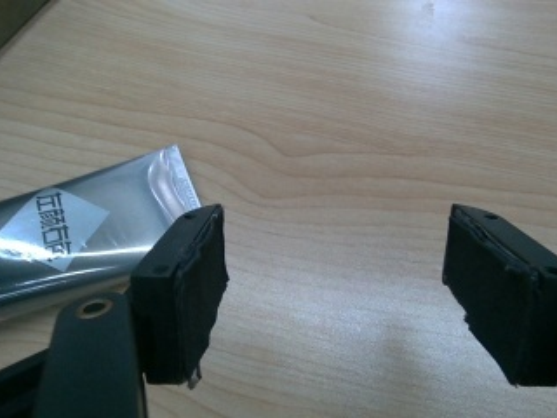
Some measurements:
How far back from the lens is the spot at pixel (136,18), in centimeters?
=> 25.5
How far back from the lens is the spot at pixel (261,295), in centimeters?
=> 15.1
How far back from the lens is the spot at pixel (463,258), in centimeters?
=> 8.9
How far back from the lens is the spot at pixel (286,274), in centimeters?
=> 15.4
